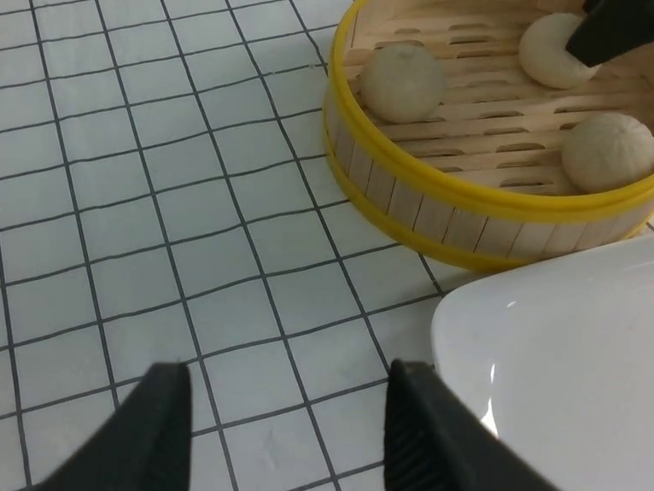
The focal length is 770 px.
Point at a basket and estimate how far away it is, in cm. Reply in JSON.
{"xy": [457, 182], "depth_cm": 41.9}
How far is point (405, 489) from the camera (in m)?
0.104
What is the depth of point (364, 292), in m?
0.448
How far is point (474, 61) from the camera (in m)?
0.531
